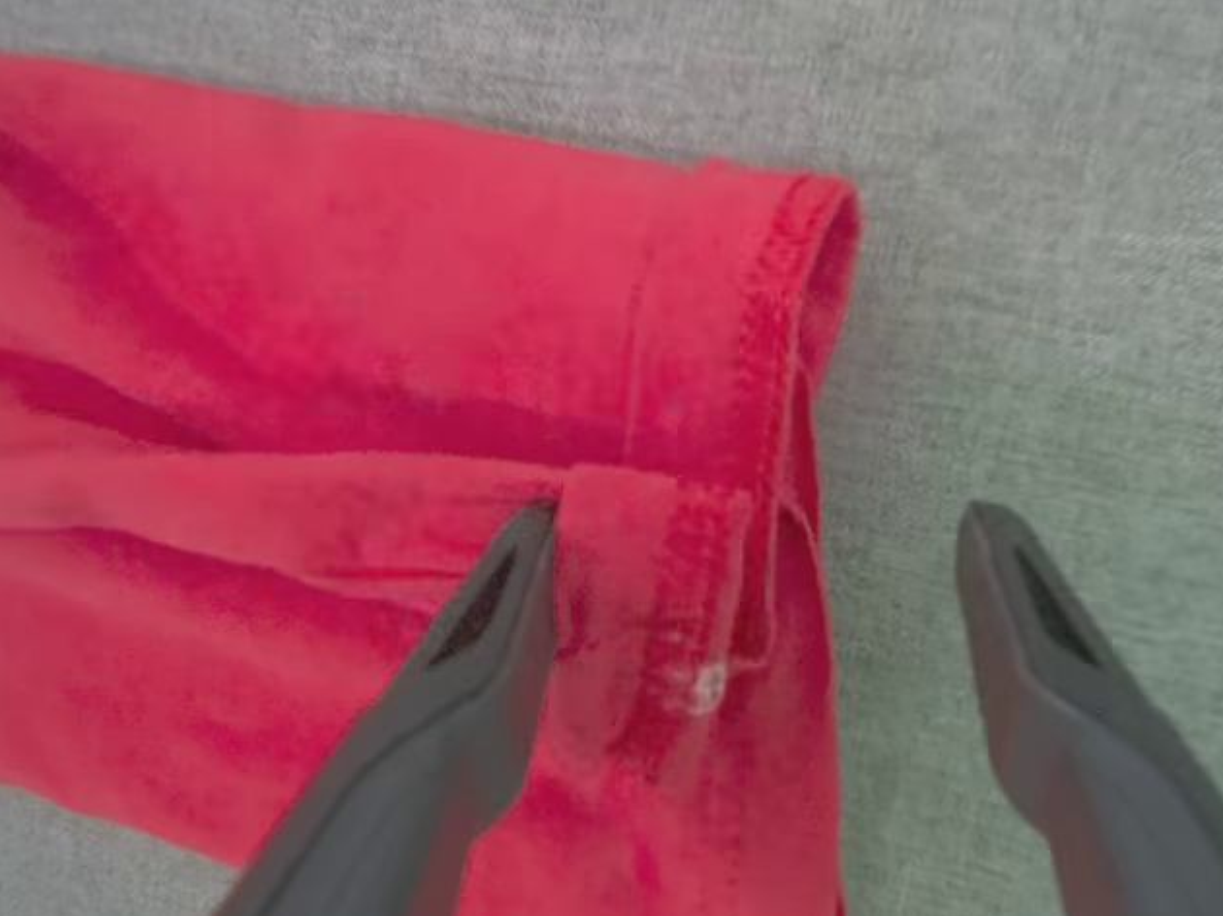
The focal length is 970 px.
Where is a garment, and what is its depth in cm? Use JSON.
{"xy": [53, 375], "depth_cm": 13.7}
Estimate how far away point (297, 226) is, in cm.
12.7
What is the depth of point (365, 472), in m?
0.114
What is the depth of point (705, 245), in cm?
10.7
